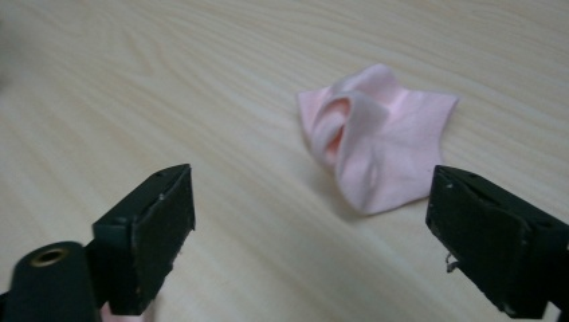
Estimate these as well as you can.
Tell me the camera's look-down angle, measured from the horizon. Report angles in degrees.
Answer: 65
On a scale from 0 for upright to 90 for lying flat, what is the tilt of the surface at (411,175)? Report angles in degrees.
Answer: 88
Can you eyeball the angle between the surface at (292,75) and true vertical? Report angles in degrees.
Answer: 90
